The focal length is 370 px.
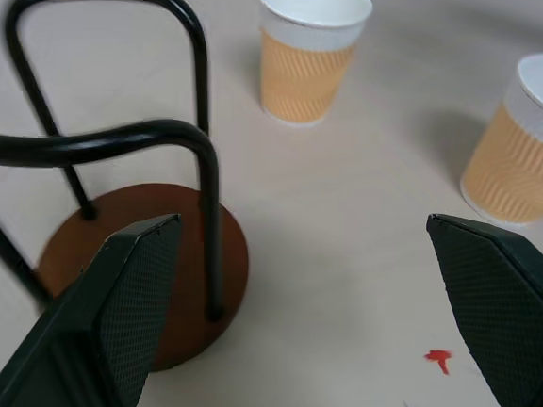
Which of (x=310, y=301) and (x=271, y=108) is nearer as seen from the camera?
(x=310, y=301)

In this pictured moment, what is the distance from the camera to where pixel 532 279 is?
6.6 cm

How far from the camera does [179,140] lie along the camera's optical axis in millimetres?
87

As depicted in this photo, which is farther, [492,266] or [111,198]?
[111,198]

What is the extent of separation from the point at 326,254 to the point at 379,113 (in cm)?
15.1

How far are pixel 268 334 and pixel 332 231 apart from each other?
0.076 meters

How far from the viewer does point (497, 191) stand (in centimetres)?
23.4

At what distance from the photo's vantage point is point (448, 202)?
0.836 feet

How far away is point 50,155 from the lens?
7.2cm

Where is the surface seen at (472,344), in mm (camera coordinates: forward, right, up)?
(84, 45, -32)

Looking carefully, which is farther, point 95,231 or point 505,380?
point 95,231

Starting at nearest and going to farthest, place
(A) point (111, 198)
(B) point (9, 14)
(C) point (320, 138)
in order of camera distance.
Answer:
(B) point (9, 14) → (A) point (111, 198) → (C) point (320, 138)

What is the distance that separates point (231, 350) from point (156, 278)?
4.17 inches

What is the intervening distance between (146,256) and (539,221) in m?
0.275

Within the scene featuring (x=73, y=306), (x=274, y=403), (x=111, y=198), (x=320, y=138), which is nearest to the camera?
(x=73, y=306)

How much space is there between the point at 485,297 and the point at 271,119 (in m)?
0.233

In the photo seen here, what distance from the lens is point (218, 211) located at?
123 millimetres

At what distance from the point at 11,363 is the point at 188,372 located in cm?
12.7

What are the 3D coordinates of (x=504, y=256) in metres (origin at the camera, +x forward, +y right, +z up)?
(0.072, 0.045, -0.010)

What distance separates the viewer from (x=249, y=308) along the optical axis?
19.0 centimetres

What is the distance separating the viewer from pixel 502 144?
0.216m

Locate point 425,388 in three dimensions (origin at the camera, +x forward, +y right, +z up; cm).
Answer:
(17.1, 7.1, -8.5)

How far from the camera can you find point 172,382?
16.6cm
